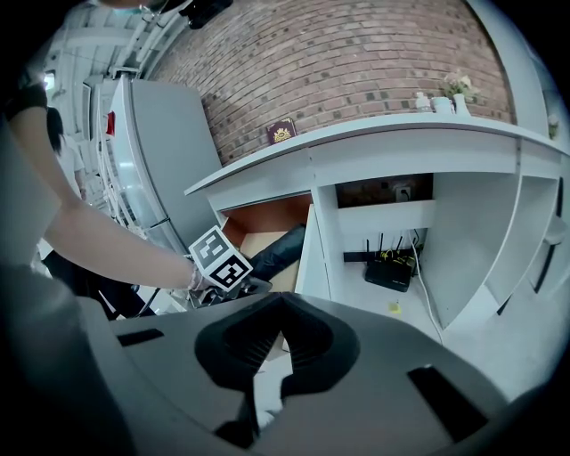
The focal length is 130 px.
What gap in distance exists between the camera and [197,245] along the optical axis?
18.8cm

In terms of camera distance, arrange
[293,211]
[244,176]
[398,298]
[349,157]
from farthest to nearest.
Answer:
[398,298]
[293,211]
[244,176]
[349,157]

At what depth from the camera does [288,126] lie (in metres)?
0.615

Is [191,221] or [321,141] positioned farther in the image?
[191,221]

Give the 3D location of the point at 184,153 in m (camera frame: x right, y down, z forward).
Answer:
(-0.555, -0.400, 0.593)

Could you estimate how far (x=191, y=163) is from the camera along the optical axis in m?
0.639

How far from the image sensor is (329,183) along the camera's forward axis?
243 mm

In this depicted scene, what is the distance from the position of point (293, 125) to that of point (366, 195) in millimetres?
544

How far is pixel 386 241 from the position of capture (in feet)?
2.298

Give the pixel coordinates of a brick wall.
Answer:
(339, 61)

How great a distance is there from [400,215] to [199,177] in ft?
3.616

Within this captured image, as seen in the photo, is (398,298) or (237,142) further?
(237,142)

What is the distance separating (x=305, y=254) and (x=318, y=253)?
0.067 m

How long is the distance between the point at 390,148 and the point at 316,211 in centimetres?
18.0

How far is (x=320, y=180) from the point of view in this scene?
24.4 centimetres

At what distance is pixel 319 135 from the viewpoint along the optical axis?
154 mm

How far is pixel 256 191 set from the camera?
303 millimetres

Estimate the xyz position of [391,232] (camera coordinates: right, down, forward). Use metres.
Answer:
(0.604, 0.034, 0.655)
